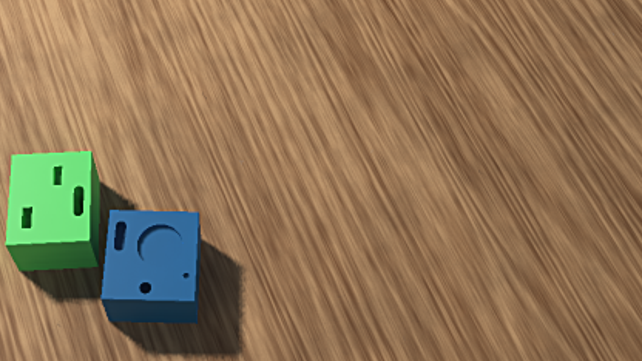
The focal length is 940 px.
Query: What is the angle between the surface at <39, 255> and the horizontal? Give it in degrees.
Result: 90
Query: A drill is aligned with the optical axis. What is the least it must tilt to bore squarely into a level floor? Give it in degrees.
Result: 27
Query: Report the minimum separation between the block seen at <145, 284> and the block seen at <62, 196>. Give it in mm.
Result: 13
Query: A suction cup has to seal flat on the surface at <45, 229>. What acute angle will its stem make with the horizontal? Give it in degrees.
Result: 90
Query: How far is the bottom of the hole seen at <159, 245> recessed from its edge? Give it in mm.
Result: 4
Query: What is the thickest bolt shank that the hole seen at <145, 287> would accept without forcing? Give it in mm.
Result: 9
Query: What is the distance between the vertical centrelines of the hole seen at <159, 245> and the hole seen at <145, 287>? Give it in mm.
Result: 36
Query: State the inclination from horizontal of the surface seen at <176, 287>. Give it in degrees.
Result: 1
